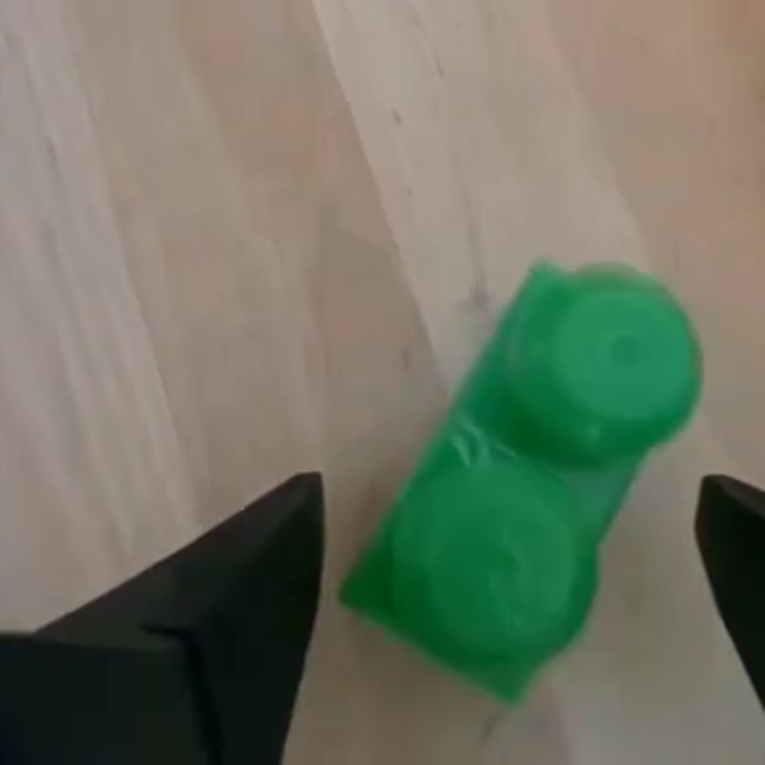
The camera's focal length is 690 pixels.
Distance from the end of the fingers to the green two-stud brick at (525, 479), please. Approximately 0.9 in.
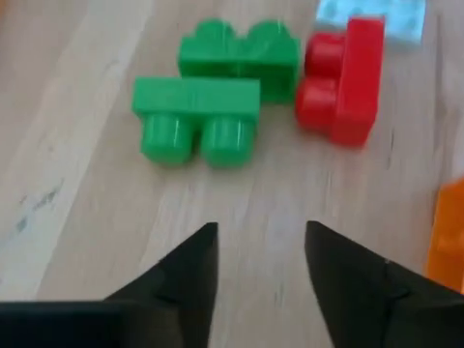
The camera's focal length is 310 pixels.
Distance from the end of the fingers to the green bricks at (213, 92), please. Approximately 3.0 in.
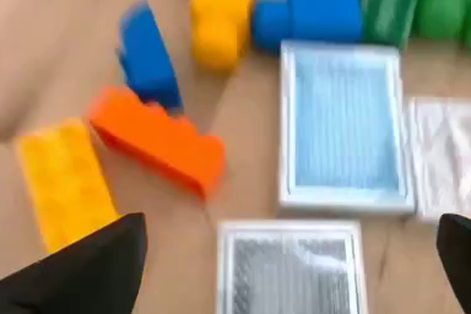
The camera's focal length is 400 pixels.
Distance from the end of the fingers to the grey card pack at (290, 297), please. Approximately 3.6 in.
